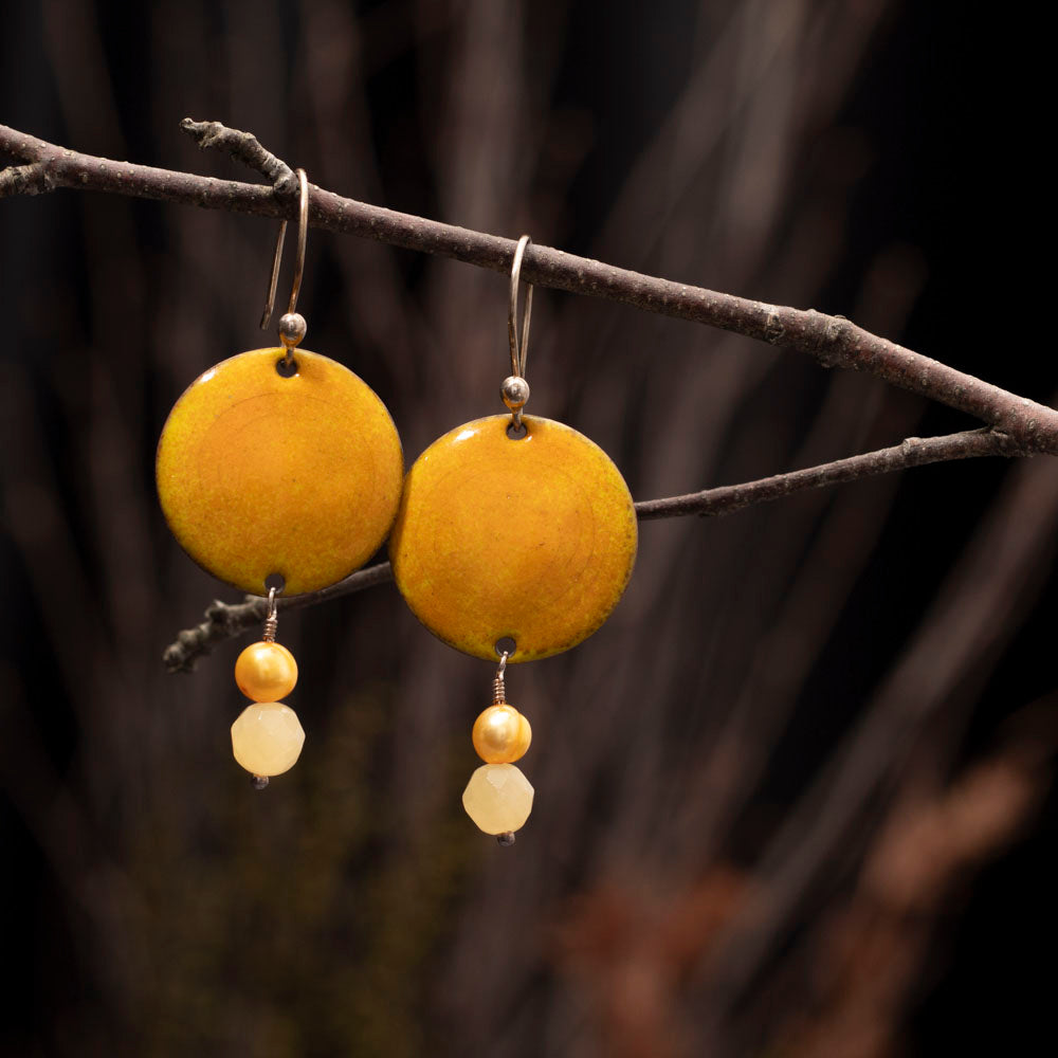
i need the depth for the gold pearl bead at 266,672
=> It's 0.176 m away.
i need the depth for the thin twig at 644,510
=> It's 0.185 m away.
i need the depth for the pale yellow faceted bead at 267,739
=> It's 0.175 m away.
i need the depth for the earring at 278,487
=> It's 0.180 m away.
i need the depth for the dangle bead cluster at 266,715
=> It's 0.176 m away.
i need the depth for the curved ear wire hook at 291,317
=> It's 0.181 m away.
